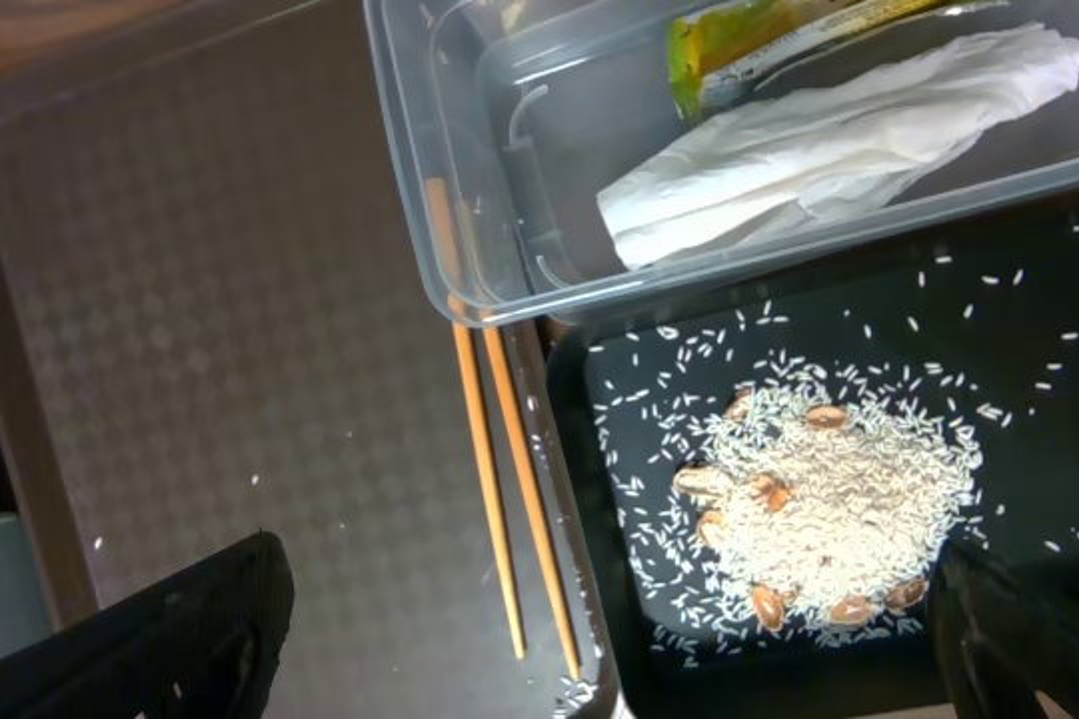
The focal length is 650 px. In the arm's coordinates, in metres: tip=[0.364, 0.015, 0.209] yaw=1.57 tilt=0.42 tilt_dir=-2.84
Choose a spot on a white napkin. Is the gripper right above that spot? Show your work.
White napkin: pixel (800, 160)
Spot straight below the gripper: (662, 418)
Error right in the picture ~ 0.056 m
Error up in the picture ~ 0.111 m
Picture right, in the arm's axes = (cos(yaw), sin(yaw)) = (cos(1.57), sin(1.57)) = (0.001, 1.000)
Picture up, in the arm's axes = (-sin(yaw), cos(yaw)) = (-1.000, 0.001)
Move = error right * picture right + error up * picture up = 0.056 * (0.001, 1.000) + 0.111 * (-1.000, 0.001) = (-0.111, 0.056) m
Goal = tip + move = (0.364, 0.015) + (-0.111, 0.056) = (0.253, 0.071) m
Distance to move = sqrt((-0.111)**2 + 0.056**2) = 0.124 m
Lined up (within 0.02 m)? 0.124 >= 0.02, so no
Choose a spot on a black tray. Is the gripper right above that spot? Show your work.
Black tray: pixel (1076, 472)
Spot straight below the gripper: (662, 418)
Error right in the picture ~ 0.182 m
Error up in the picture ~ -0.019 m
Picture right, in the arm's axes = (cos(yaw), sin(yaw)) = (cos(1.57), sin(1.57)) = (0.001, 1.000)
Picture up, in the arm's axes = (-sin(yaw), cos(yaw)) = (-1.000, 0.001)
Move = error right * picture right + error up * picture up = 0.182 * (0.001, 1.000) + (-0.019) * (-1.000, 0.001) = (0.019, 0.182) m
Goal = tip + move = (0.364, 0.015) + (0.019, 0.182) = (0.383, 0.197) m
Distance to move = sqrt(0.019**2 + 0.182**2) = 0.183 m
Lined up (within 0.02 m)? 0.183 >= 0.02, so no
